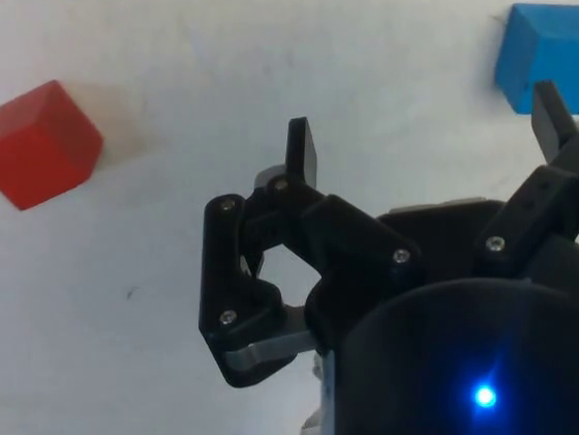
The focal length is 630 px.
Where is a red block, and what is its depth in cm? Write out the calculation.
Location: (52, 144)
Edge pixels: (18, 97), (65, 191)
Size in the image = sqrt((65 - 18)**2 + (191 - 97)**2) = 105 px
True size ~ 6.5 cm
Depth = focal length * true size / size in the image = 630 * 6.5 / 105 = 39.0 cm
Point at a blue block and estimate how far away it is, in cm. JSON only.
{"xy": [561, 44], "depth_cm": 35.0}
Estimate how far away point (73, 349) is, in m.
0.544
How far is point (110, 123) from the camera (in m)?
0.409
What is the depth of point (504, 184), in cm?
47.5
